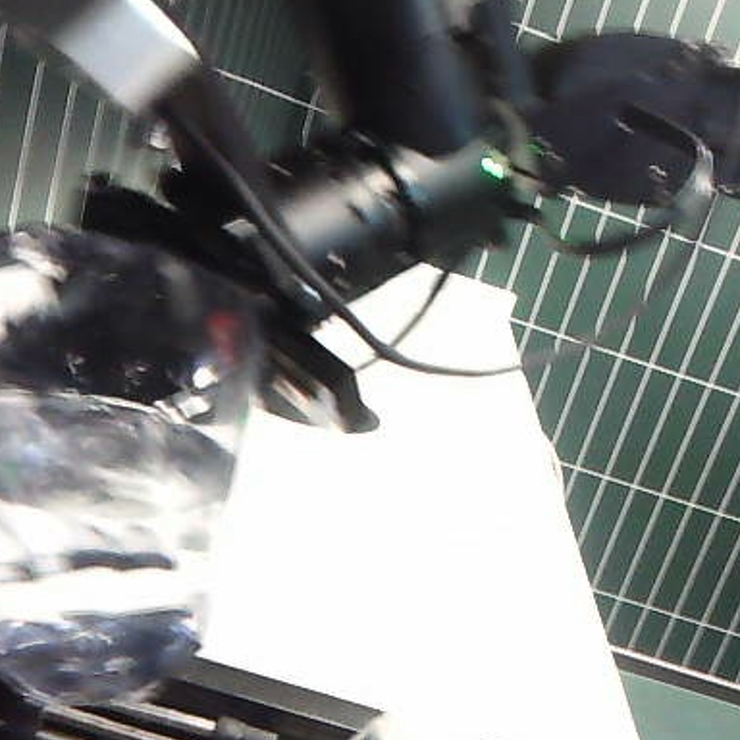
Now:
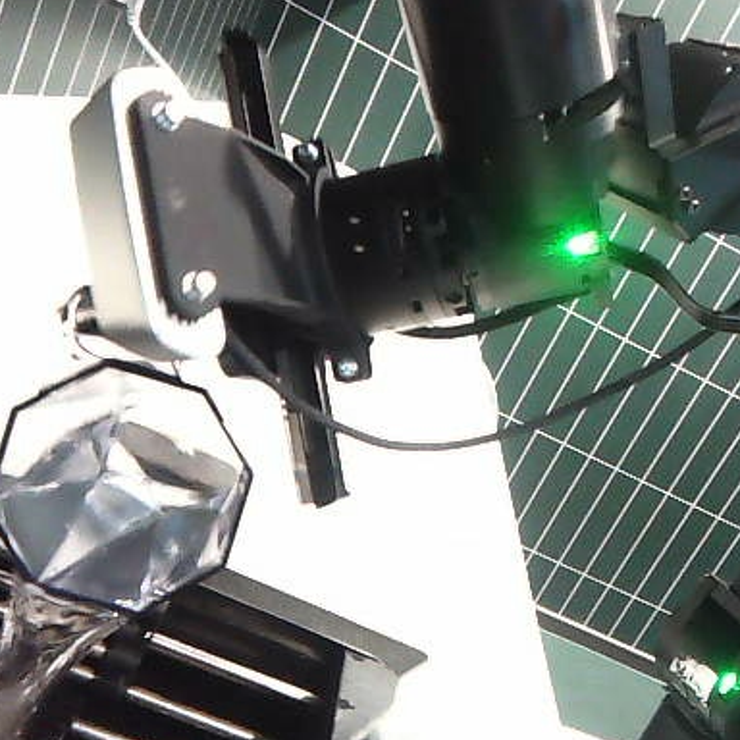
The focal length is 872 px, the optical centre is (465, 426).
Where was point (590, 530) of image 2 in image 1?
[673, 569]
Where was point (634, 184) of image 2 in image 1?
moved
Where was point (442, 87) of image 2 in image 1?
moved
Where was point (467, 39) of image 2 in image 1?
moved
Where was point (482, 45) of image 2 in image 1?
moved
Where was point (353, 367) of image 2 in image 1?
moved
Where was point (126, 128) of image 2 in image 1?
moved
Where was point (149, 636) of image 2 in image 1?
out of view
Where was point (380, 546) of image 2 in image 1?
[467, 644]
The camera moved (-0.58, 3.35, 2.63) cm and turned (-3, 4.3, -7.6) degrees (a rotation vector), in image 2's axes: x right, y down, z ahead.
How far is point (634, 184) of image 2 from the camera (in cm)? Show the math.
Match in image 1: it moved, so can't triangulate
Depth by eye: about 30.6 cm
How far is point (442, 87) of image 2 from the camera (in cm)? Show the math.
Match in image 1: it moved, so can't triangulate
Depth by eye: about 26.9 cm
